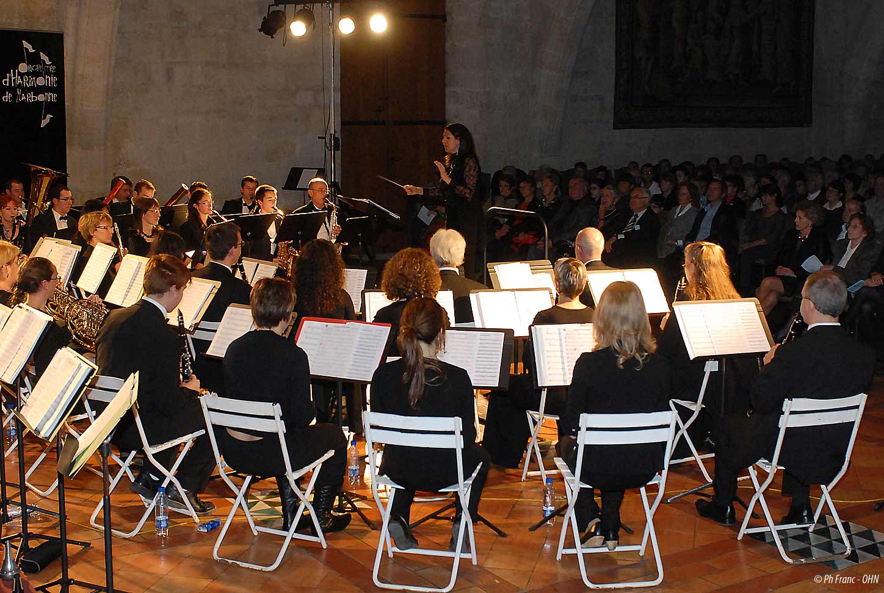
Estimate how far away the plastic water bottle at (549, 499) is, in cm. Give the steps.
Edge pixels: (549, 476), (549, 521)
Real size ≈ 24.1 cm
Apparent size = 521 - 476 = 45 px
Focal length ≈ 990 px
Depth = focal length * real size / apparent size = 990 * 24.1 / 45 = 530.2 cm
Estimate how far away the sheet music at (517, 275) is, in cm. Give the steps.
Edge pixels: (497, 277), (533, 274)
Real size ≈ 25.4 cm
Apparent size = sqrt((533 - 497)^2 + (277 - 274)^2) = 36 px
Depth = focal length * real size / apparent size = 990 * 25.4 / 36 = 698.5 cm
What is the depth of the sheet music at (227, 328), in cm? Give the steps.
Edge pixels: (247, 305), (219, 358)
Real size ≈ 32.9 cm
Apparent size = sqrt((247 - 219)^2 + (358 - 305)^2) = 60 px
Depth = focal length * real size / apparent size = 990 * 32.9 / 60 = 542.9 cm
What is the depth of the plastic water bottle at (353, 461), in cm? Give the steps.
Edge pixels: (354, 440), (354, 487)
Real size ≈ 27.8 cm
Apparent size = 487 - 440 = 47 px
Depth = focal length * real size / apparent size = 990 * 27.8 / 47 = 585.6 cm
